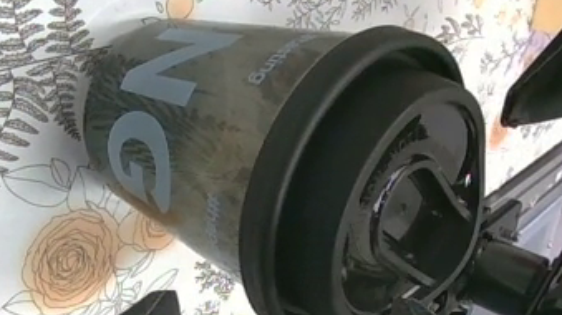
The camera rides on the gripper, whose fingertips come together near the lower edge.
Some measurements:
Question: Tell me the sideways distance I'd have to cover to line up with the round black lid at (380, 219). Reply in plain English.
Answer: The left-right offset of the round black lid at (380, 219) with respect to the end effector is 24 millimetres right.

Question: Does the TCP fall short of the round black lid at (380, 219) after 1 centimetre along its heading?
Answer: yes

